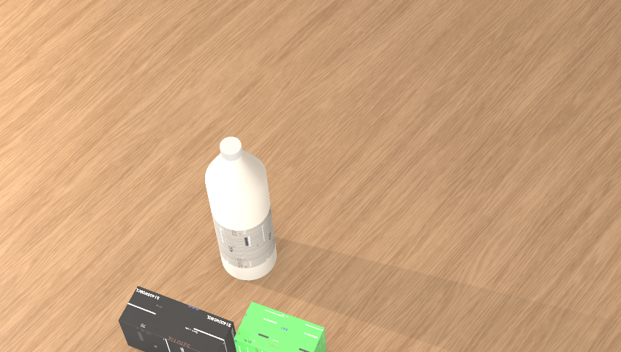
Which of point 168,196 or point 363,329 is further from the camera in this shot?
point 168,196

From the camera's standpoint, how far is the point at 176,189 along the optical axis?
196.6 centimetres

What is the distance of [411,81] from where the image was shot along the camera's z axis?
6.782 ft

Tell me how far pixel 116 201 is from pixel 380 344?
1.637 feet

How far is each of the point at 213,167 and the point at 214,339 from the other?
0.252 meters

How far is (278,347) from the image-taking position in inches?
67.87

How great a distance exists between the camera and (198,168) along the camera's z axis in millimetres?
1987

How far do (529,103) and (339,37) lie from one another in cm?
35.6

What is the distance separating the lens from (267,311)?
5.760ft

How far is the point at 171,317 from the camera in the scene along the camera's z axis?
5.718 ft

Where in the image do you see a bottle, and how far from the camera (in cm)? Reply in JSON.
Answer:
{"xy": [241, 211], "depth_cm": 169.5}

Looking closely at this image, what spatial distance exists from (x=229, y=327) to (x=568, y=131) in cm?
67.8

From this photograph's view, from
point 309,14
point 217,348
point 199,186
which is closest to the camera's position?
point 217,348

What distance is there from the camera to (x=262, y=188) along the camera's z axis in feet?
5.529

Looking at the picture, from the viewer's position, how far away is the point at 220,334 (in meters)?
1.725

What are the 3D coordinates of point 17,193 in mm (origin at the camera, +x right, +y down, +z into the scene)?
(-484, 28, 1974)

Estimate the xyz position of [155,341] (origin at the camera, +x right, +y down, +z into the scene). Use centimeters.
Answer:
(-22.7, 24.2, 175.2)

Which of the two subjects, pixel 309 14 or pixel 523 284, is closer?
pixel 523 284
